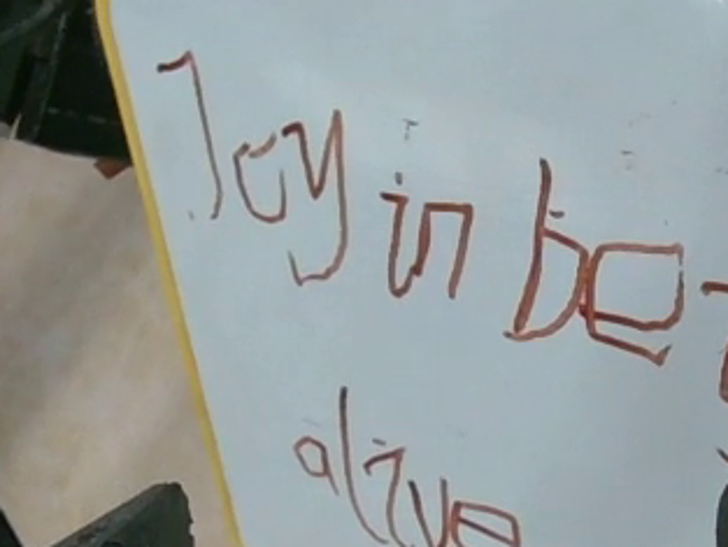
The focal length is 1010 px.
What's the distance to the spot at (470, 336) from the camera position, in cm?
approx. 31.7cm
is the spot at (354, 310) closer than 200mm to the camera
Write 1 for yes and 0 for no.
0
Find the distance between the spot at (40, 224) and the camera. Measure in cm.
approx. 75.4cm
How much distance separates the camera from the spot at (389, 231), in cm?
approx. 32.4cm
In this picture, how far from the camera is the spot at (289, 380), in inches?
approx. 15.4in
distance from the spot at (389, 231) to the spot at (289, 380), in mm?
approx. 94mm
